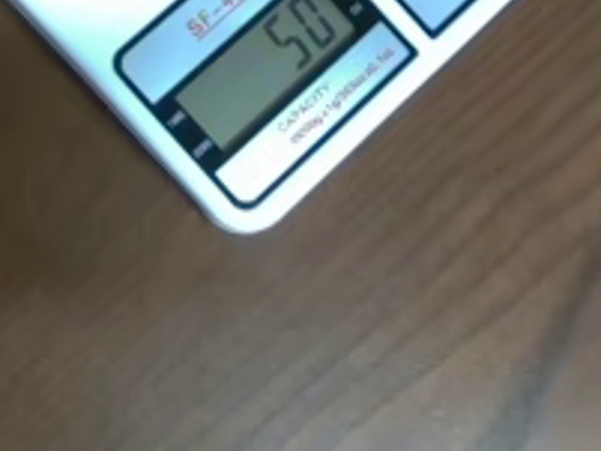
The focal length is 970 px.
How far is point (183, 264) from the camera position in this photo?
271mm

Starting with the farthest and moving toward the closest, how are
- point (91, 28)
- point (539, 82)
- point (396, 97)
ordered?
point (539, 82), point (396, 97), point (91, 28)

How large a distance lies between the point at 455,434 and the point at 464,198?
0.07m

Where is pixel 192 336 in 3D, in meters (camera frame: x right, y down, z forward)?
(-0.030, 0.030, 0.269)

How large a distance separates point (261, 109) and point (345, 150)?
0.03 m

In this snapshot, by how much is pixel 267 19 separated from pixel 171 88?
0.109ft

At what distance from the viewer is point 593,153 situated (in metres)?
0.30

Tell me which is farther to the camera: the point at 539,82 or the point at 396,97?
the point at 539,82

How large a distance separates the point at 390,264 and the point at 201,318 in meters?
0.06

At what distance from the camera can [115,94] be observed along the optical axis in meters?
0.25

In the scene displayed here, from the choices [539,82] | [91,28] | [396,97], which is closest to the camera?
[91,28]

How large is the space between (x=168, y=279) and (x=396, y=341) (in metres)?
0.07

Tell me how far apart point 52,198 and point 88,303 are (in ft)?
0.10

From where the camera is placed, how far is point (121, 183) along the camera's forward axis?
10.66 inches

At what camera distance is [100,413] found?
262mm

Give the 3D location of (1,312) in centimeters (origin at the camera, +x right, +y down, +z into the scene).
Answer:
(-8.2, 2.4, 26.0)

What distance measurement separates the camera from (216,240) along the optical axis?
0.27 meters

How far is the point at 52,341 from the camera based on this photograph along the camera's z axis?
0.26m

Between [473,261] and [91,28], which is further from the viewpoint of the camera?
[473,261]

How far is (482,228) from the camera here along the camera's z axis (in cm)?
28.8

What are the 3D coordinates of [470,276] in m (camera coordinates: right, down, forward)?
(0.047, 0.014, 0.286)

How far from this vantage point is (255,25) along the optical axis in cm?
26.3
